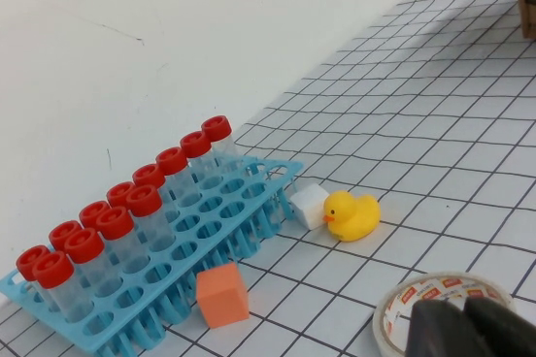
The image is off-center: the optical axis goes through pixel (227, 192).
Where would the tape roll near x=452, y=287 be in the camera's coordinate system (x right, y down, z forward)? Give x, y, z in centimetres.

(15.8, 6.8, 41.8)

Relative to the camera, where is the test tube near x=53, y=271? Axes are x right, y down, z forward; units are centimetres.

(-13.4, 6.2, 46.0)

